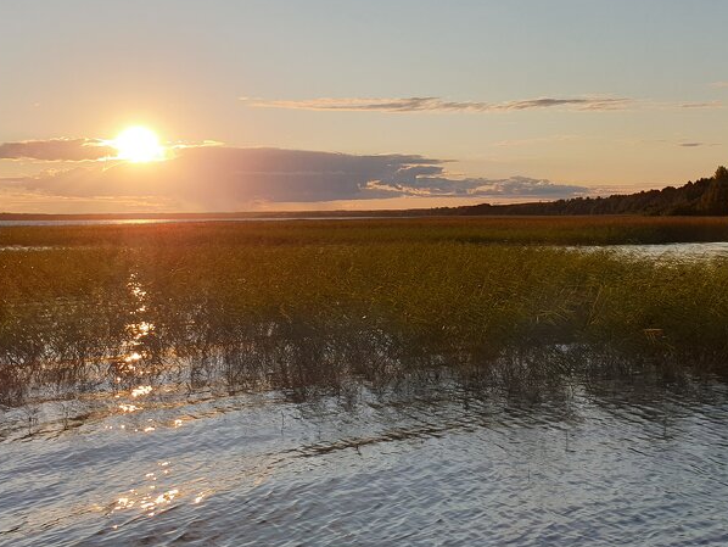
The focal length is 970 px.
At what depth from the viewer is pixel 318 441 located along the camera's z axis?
584 inches

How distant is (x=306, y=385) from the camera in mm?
19234

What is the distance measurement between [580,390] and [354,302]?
21.4ft

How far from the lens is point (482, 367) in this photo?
64.8 feet

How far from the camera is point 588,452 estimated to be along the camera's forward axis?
13.7m

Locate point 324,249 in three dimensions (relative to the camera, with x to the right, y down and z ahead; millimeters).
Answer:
(-1757, -1129, 44443)

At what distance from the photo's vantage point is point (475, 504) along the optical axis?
11.6 metres

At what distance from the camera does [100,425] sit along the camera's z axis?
53.5 feet

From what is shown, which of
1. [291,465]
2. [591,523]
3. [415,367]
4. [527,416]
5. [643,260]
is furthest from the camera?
[643,260]

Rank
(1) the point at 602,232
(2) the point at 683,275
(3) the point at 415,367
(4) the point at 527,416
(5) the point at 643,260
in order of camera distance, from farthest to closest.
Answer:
(1) the point at 602,232 > (5) the point at 643,260 > (2) the point at 683,275 > (3) the point at 415,367 > (4) the point at 527,416

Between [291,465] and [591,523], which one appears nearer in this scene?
[591,523]

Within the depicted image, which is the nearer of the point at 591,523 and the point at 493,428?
the point at 591,523

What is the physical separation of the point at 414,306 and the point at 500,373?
327 centimetres

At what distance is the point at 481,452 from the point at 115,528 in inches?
202

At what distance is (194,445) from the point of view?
1487 centimetres

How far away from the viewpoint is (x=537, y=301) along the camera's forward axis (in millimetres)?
22310

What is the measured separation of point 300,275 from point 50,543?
17616 millimetres

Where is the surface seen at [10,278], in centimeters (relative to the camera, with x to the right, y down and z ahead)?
(-1165, 10, 3347)

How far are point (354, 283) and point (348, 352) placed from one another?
19.4ft

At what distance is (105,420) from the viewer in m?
16.6

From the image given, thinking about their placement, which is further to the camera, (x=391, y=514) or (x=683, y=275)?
(x=683, y=275)

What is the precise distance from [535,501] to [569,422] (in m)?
4.07

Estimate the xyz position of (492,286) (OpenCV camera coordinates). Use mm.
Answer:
(3314, 348, 24779)
